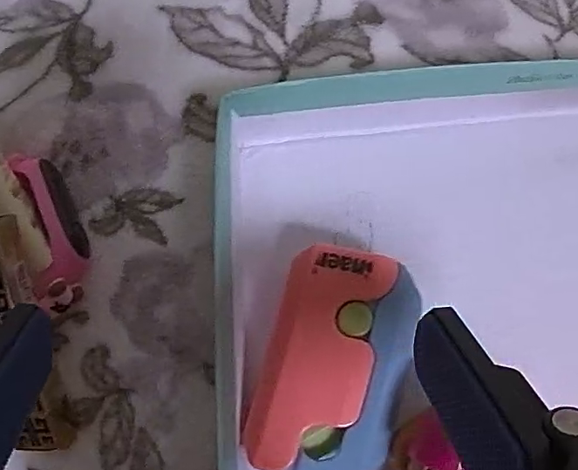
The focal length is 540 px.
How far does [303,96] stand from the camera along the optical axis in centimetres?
17.2

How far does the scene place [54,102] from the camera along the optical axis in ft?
0.68

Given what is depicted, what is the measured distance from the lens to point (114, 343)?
178 millimetres

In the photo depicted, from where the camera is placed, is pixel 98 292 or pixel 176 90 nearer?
pixel 98 292

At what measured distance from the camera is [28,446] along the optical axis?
6.18 inches

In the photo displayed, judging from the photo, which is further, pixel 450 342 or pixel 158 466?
pixel 158 466

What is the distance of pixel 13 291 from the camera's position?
0.482 feet

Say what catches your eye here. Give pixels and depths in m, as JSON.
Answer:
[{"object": "teal-rimmed white box", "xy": [527, 91], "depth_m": 0.177}, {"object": "pink toy", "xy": [55, 221], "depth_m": 0.173}]

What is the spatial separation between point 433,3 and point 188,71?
0.11 meters

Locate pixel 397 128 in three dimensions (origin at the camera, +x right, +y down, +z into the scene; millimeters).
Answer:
(40, -38, 190)

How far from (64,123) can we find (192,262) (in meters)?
0.08

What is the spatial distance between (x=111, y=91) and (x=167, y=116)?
0.097 feet

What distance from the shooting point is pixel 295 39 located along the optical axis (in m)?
0.21

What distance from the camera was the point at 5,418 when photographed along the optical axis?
0.09m

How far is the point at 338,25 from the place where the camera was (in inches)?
8.18

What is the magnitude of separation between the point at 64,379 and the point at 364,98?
0.471ft

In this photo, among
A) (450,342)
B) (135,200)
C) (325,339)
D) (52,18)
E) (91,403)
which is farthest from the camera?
(52,18)

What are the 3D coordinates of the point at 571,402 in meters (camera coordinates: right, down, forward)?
(0.096, 0.059, 0.158)
